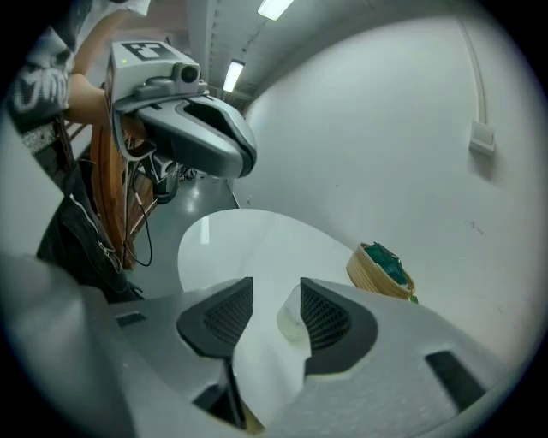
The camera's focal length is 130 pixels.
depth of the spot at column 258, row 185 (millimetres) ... 1686
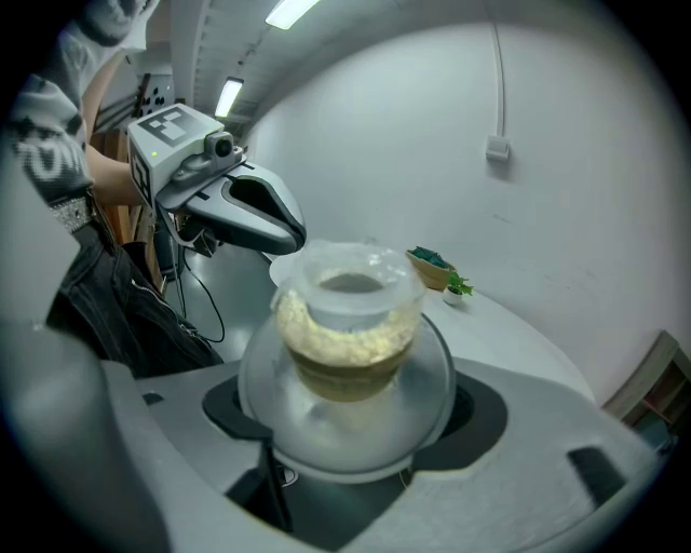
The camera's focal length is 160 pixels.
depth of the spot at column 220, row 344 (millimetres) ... 1093
